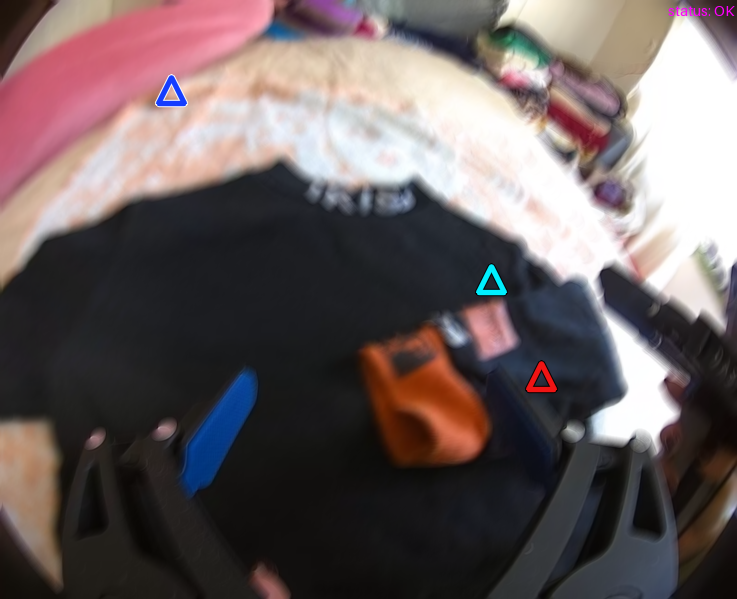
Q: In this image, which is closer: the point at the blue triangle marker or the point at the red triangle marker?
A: The point at the red triangle marker
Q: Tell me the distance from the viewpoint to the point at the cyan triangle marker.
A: 23.3 centimeters
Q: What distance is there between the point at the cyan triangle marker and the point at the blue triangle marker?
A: 52.2 centimeters
